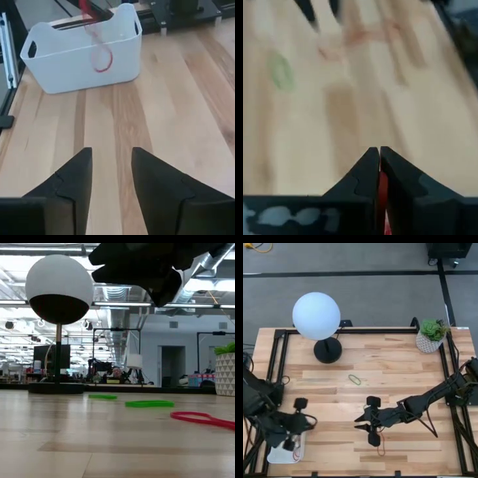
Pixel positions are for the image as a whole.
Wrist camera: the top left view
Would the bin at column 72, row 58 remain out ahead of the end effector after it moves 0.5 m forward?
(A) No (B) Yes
(A)
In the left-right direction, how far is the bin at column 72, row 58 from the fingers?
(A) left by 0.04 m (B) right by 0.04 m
(A)
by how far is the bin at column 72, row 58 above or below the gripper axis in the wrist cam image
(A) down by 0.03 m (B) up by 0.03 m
(B)
